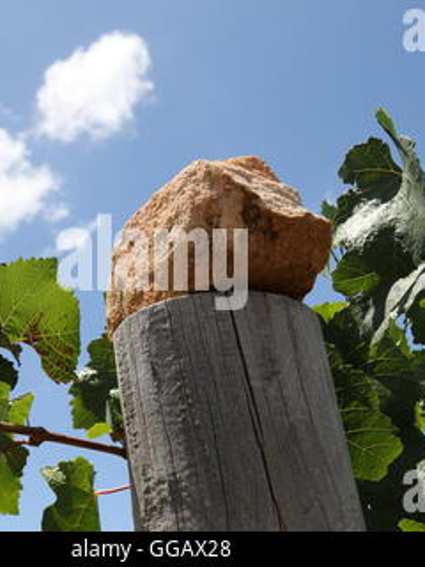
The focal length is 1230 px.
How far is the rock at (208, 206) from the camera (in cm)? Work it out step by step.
Endpoints: (111, 270), (332, 231)
True size ~ 13.9 cm
Size in pixels = sqrt((332 - 111)**2 + (270 - 231)**2) = 224 px
Depth = focal length * true size / size in pixels = 1230 * 13.9 / 224 = 76.3 cm
